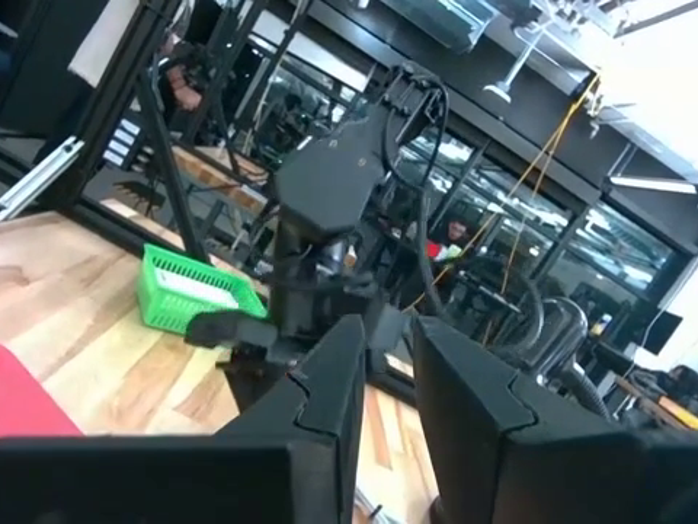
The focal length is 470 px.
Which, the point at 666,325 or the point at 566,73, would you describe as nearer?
the point at 666,325

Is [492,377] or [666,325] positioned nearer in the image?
[492,377]

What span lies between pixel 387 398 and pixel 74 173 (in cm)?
55.7

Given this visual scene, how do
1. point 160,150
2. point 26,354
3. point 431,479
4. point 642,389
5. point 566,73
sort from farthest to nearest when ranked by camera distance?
point 566,73 → point 642,389 → point 160,150 → point 431,479 → point 26,354

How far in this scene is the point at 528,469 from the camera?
5.1 cm

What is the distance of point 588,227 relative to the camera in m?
4.573

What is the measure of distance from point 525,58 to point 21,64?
3.843 metres

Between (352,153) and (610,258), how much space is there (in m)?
5.003

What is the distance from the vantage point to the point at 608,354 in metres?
3.681

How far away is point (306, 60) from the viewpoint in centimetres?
415.4

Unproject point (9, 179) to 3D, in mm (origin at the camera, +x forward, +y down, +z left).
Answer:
(652, -114, 470)

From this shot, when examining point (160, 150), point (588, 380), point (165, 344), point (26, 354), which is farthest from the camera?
point (160, 150)

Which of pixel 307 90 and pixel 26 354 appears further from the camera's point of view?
pixel 307 90

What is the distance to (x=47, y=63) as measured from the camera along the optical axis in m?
2.808

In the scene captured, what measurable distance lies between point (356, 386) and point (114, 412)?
378 millimetres

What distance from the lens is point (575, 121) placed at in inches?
173.46

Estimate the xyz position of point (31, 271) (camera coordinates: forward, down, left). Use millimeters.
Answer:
(503, 10, 339)

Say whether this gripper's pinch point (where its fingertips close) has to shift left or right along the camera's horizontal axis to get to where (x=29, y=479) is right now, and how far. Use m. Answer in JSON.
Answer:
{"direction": "left", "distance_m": 0.035}

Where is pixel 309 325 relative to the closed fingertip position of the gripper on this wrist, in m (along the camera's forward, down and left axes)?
(0.239, 0.029, 0.040)

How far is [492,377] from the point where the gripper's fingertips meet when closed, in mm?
38

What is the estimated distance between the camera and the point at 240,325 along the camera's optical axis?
0.963 feet

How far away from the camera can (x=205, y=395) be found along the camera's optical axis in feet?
1.578

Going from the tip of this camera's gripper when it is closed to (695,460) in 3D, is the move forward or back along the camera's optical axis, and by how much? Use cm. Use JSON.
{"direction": "back", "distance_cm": 7.4}

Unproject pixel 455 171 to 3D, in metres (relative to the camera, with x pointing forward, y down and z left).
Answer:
(4.507, -0.869, -1.022)

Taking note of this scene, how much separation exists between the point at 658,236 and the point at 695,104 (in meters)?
1.475

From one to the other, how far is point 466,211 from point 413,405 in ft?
13.128

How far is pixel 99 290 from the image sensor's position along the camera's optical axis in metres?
0.545
